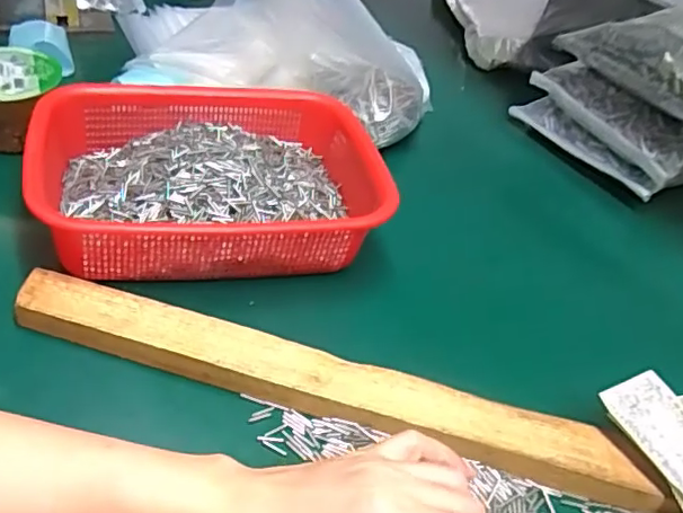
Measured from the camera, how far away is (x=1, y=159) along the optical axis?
551mm

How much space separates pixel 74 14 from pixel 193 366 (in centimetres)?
56.6

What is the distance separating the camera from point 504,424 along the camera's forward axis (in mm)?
431

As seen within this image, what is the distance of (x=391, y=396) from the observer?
42.6 cm

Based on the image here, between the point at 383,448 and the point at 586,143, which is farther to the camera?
the point at 586,143

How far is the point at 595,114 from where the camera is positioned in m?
0.715

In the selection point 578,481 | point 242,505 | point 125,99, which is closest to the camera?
point 242,505

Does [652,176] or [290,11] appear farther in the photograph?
[652,176]

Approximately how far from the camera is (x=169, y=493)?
0.296m

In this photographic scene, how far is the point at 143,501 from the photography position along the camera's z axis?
29.1cm

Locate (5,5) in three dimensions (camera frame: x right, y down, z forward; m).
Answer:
(-0.412, -0.308, 0.710)

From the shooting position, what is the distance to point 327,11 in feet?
1.977

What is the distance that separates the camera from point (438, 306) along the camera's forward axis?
20.87 inches

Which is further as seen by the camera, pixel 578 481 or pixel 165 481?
pixel 578 481

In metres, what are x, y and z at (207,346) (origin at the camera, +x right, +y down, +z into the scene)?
(-0.094, 0.062, 0.420)

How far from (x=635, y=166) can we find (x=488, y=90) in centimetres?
23.8

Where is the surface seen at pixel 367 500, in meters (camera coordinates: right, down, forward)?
(0.010, 0.107, 0.279)

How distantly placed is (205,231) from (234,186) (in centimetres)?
8.4

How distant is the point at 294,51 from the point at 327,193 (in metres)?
0.196

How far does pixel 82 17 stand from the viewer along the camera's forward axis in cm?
80.2

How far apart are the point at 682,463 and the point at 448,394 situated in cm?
14.4

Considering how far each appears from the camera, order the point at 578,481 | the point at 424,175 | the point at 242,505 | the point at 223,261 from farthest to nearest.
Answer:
the point at 424,175, the point at 223,261, the point at 578,481, the point at 242,505
